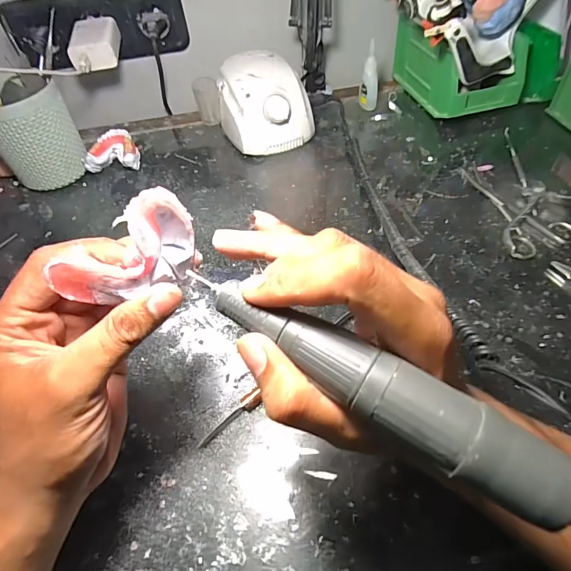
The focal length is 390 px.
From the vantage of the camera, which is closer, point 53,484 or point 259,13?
point 53,484

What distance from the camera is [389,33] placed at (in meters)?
0.571

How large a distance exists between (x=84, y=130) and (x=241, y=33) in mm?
269

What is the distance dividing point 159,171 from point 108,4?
0.215 metres

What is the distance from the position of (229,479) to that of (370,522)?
0.096 meters

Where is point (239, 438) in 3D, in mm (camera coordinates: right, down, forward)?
(-33, 112, 285)

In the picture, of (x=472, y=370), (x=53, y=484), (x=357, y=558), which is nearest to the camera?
(x=53, y=484)

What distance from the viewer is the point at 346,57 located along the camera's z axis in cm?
59.6

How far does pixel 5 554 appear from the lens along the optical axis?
17.7 centimetres

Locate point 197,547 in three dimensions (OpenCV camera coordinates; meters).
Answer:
(-0.055, 0.164, 0.245)

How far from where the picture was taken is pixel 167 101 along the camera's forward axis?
1.928 ft

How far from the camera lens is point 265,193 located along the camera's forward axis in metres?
0.464

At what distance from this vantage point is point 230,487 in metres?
0.266

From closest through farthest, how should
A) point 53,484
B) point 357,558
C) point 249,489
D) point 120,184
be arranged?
point 53,484, point 357,558, point 249,489, point 120,184

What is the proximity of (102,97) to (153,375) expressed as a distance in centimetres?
45.7

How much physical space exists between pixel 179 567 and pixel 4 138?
1.472 feet

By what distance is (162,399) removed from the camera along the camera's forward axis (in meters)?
0.307

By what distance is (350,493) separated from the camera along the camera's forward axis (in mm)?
260

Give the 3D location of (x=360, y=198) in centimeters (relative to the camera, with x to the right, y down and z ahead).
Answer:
(8.6, -9.9, 44.5)

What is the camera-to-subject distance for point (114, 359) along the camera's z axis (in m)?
0.183

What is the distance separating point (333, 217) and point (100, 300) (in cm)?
29.0

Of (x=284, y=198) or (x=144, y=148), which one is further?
(x=144, y=148)
